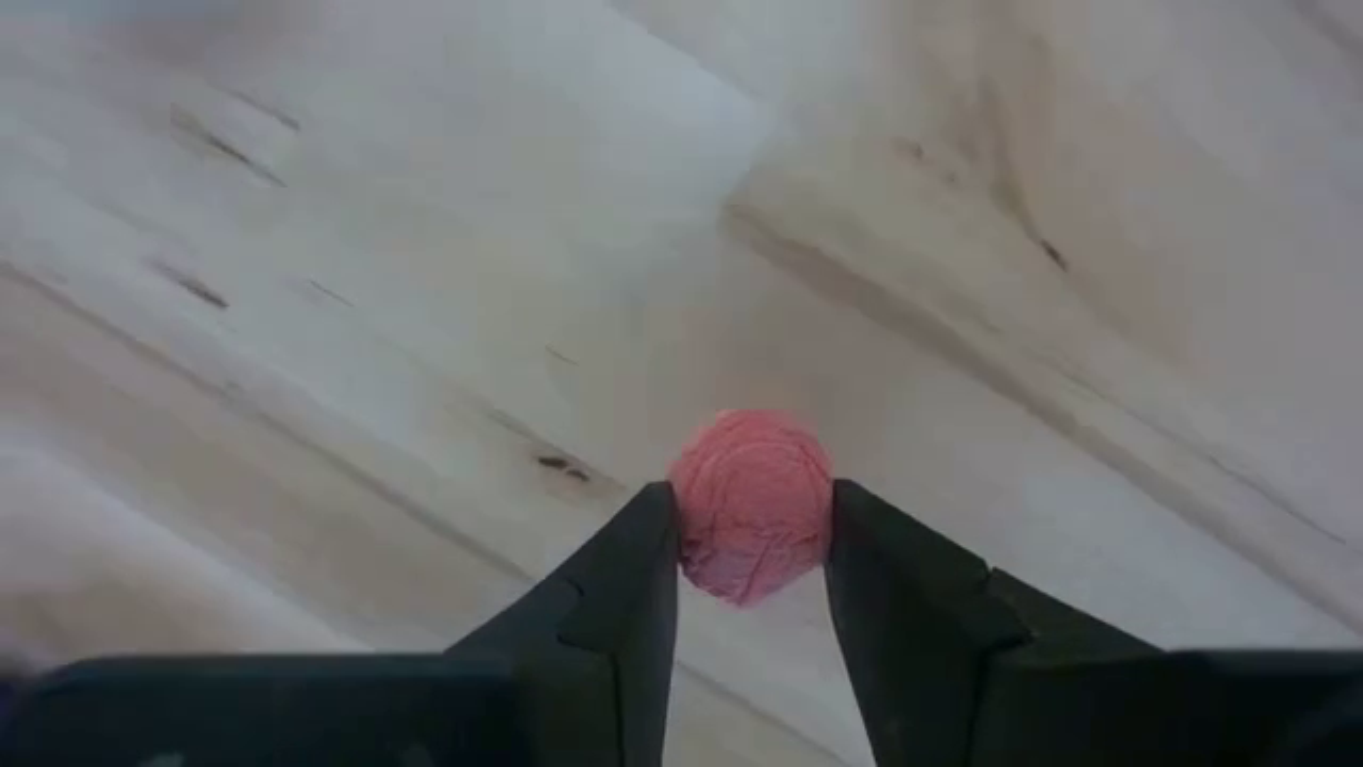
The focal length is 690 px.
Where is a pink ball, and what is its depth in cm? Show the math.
Location: (750, 478)
Endpoints: (750, 412), (750, 604)
Size in the image = 604 - 412 = 192 px
True size: about 2.9 cm
Depth = focal length * true size / size in the image = 690 * 2.9 / 192 = 10.4 cm
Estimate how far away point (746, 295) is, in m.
0.125
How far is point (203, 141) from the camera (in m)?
0.127
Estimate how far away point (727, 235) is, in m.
0.123
